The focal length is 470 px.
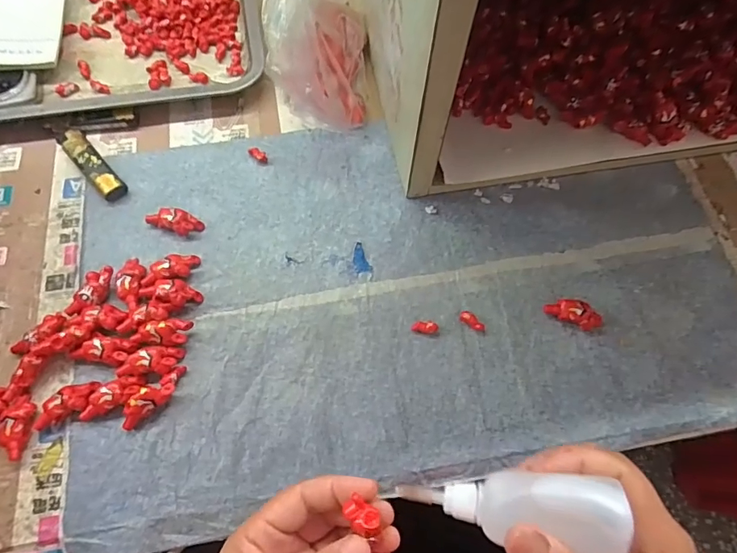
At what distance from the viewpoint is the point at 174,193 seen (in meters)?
0.39

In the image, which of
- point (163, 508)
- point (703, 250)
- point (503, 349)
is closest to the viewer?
point (163, 508)

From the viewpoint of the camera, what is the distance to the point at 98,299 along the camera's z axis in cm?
33.9

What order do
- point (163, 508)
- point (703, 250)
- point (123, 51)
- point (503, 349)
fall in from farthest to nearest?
point (123, 51) > point (703, 250) > point (503, 349) > point (163, 508)

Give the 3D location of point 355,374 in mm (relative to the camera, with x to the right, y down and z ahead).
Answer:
(-9, 69, 331)

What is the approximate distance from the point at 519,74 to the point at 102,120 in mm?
362

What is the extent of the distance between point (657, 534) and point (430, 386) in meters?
0.15

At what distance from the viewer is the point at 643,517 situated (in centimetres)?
21.5

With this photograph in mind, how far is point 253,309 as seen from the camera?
0.35 m

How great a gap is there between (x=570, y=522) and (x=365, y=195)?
27.0cm

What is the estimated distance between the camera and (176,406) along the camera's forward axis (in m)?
0.32

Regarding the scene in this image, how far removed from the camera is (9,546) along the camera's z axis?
284mm

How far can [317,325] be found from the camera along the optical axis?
34.5 cm

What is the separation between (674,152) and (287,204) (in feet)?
1.09

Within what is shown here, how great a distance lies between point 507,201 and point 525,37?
0.15 m

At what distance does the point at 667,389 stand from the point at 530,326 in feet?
0.34

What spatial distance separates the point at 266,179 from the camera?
39.4 cm

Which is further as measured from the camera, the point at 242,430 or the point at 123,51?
the point at 123,51

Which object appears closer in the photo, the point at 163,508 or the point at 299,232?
the point at 163,508

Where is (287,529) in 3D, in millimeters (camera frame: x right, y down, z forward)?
(-45, 140, 260)

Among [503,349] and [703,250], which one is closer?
[503,349]

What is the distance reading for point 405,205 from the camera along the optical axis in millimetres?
389

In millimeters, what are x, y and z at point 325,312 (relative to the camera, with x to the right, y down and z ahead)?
(-32, 27, 349)
